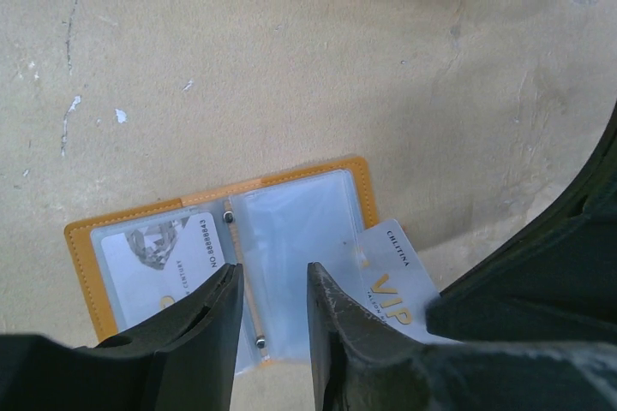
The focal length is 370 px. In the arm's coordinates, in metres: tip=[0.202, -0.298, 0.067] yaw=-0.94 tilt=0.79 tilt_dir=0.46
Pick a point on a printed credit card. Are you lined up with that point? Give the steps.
Printed credit card: pixel (163, 256)
Spot straight below the gripper: (263, 252)
Offset right in the image ≈ -0.051 m
Offset up in the image ≈ -0.001 m
Image right, in the arm's axes = (cos(yaw), sin(yaw)) = (cos(-0.94), sin(-0.94)) = (0.590, -0.808)
Image up, in the arm's axes = (-sin(yaw), cos(yaw)) = (0.808, 0.590)
Move = offset right * image right + offset up * image up = -0.051 * (0.590, -0.808) + (-0.001) * (0.808, 0.590) = (-0.031, 0.041) m
Target = tip + move = (0.202, -0.298) + (-0.031, 0.041) = (0.171, -0.257) m
Length of the move = sqrt((-0.031)^2 + 0.041^2) = 0.051 m
Lined up (within 0.02 m)? 0.051 >= 0.02, so no
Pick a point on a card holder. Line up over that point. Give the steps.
Card holder: pixel (281, 222)
Spot straight below the gripper: (263, 252)
Offset right in the image ≈ 0.008 m
Offset up in the image ≈ 0.016 m
Image right, in the arm's axes = (cos(yaw), sin(yaw)) = (cos(-0.94), sin(-0.94)) = (0.590, -0.808)
Image up, in the arm's axes = (-sin(yaw), cos(yaw)) = (0.808, 0.590)
Move = offset right * image right + offset up * image up = 0.008 * (0.590, -0.808) + 0.016 * (0.808, 0.590) = (0.018, 0.003) m
Target = tip + move = (0.202, -0.298) + (0.018, 0.003) = (0.220, -0.295) m
Length of the move = sqrt(0.018^2 + 0.003^2) = 0.018 m
Lined up before moving (within 0.02 m)? 0.018 < 0.02, so yes
